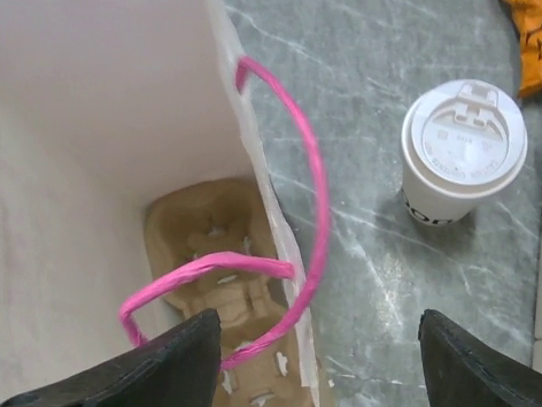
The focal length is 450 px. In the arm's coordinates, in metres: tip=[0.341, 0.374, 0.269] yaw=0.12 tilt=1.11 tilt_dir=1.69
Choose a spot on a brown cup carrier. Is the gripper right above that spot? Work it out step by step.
Brown cup carrier: at (262, 402)
Spot straight below the gripper: (333, 354)
Offset right in the image: about -0.060 m
Offset up in the image: about -0.042 m
Image right, in the arm's axes = (cos(yaw), sin(yaw)) = (cos(0.12), sin(0.12)) = (0.993, 0.120)
Image up, in the arm's axes = (-sin(yaw), cos(yaw)) = (-0.120, 0.993)
Move = offset right * image right + offset up * image up = -0.060 * (0.993, 0.120) + (-0.042) * (-0.120, 0.993) = (-0.055, -0.049) m
Goal = tip + move = (0.341, 0.374) + (-0.055, -0.049) = (0.286, 0.325) m
Length of the move = sqrt((-0.055)^2 + (-0.049)^2) = 0.074 m
Lined up (within 0.02 m)? 0.074 >= 0.02, so no
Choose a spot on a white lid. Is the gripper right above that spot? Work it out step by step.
White lid: at (469, 130)
Spot straight below the gripper: (333, 354)
Offset right in the image: about 0.095 m
Offset up in the image: about 0.147 m
Image right, in the arm's axes = (cos(yaw), sin(yaw)) = (cos(0.12), sin(0.12)) = (0.993, 0.120)
Image up, in the arm's axes = (-sin(yaw), cos(yaw)) = (-0.120, 0.993)
Move = offset right * image right + offset up * image up = 0.095 * (0.993, 0.120) + 0.147 * (-0.120, 0.993) = (0.077, 0.157) m
Goal = tip + move = (0.341, 0.374) + (0.077, 0.157) = (0.418, 0.531) m
Length of the move = sqrt(0.077^2 + 0.157^2) = 0.175 m
Lined up (within 0.02 m)? 0.175 >= 0.02, so no
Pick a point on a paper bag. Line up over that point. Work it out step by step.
Paper bag: at (101, 101)
Spot straight below the gripper: (333, 354)
Offset right in the image: about -0.126 m
Offset up in the image: about 0.128 m
Image right, in the arm's axes = (cos(yaw), sin(yaw)) = (cos(0.12), sin(0.12)) = (0.993, 0.120)
Image up, in the arm's axes = (-sin(yaw), cos(yaw)) = (-0.120, 0.993)
Move = offset right * image right + offset up * image up = -0.126 * (0.993, 0.120) + 0.128 * (-0.120, 0.993) = (-0.140, 0.112) m
Goal = tip + move = (0.341, 0.374) + (-0.140, 0.112) = (0.201, 0.486) m
Length of the move = sqrt((-0.140)^2 + 0.112^2) = 0.179 m
Lined up to begin with (within 0.02 m)? 0.179 >= 0.02, so no
